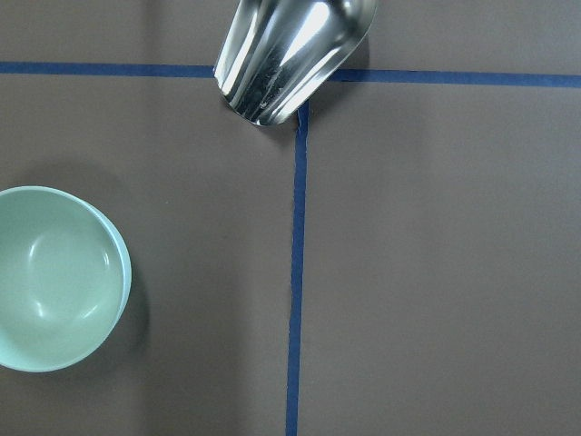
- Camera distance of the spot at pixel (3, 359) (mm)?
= 320
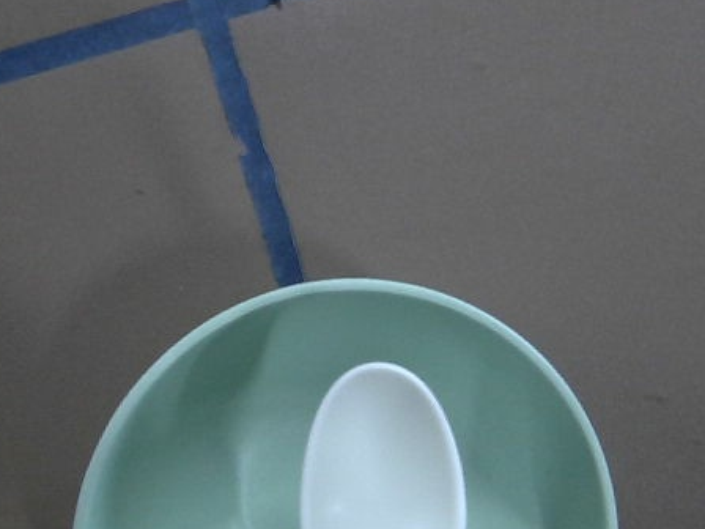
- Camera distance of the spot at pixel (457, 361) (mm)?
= 207
